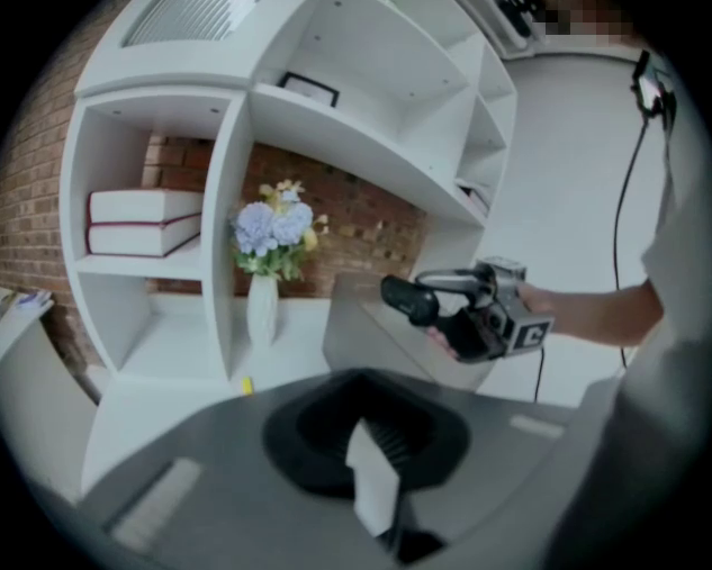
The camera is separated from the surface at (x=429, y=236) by 69.2cm.
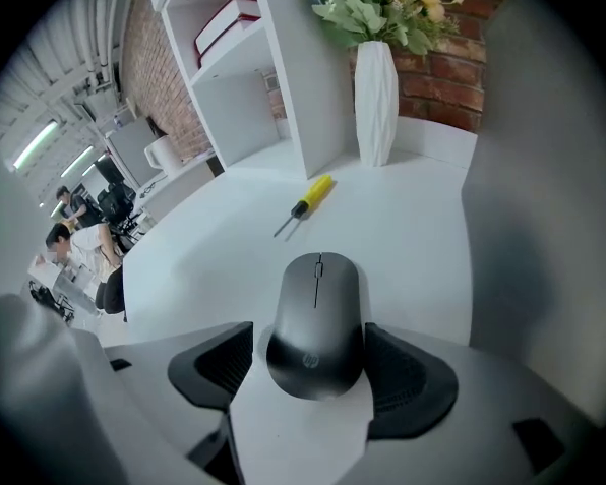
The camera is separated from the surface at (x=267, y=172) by 29.9cm.
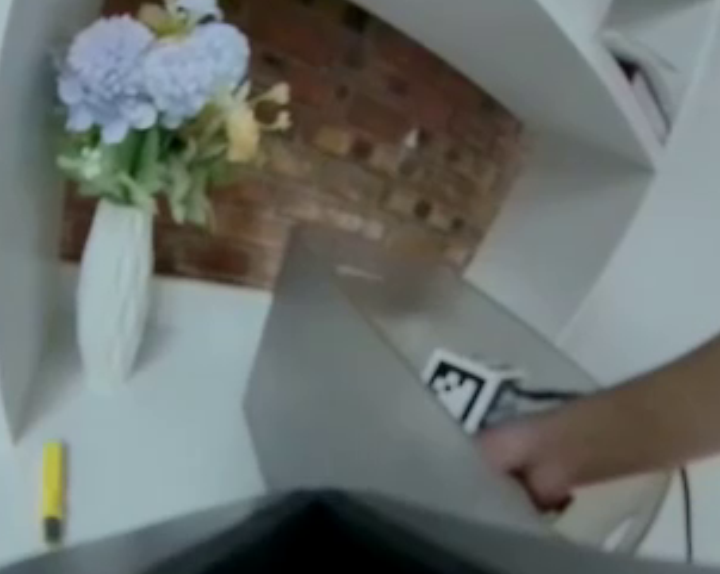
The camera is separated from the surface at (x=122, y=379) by 34.7cm.
